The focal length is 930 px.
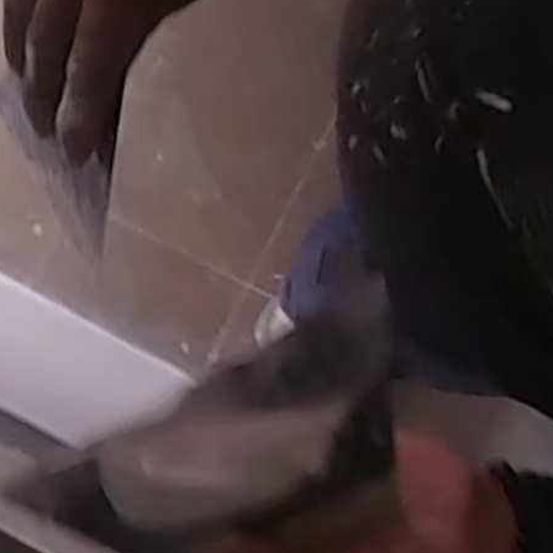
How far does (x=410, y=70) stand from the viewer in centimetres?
35.3

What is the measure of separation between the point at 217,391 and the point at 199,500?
0.04 meters

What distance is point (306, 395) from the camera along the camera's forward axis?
317mm

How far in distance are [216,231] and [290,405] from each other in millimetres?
1196

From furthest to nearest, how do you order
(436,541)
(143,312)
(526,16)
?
(143,312), (436,541), (526,16)

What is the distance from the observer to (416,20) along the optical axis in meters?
0.35

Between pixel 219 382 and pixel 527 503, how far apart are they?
0.489 feet

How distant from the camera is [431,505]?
361 millimetres

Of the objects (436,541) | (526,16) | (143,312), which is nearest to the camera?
(526,16)

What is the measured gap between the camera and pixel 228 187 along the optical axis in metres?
1.50

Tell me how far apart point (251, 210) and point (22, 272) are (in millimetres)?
381

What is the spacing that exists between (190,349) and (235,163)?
0.31m

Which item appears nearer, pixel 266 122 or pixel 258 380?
pixel 258 380

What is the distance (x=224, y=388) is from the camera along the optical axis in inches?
12.00

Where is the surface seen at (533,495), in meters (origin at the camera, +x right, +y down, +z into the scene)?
(0.102, 0.087, 0.380)

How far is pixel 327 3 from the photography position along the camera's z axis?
144.6 centimetres

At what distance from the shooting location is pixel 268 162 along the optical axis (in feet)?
4.98

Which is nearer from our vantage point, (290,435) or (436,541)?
(290,435)

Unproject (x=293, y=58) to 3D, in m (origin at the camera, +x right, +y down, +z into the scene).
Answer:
(0.026, -0.347, 1.477)

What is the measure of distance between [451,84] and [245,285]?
1194 millimetres

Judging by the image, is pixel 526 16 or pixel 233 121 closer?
pixel 526 16

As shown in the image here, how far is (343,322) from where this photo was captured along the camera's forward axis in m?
0.31

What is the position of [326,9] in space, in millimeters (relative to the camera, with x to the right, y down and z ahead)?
(78, -416, 1448)
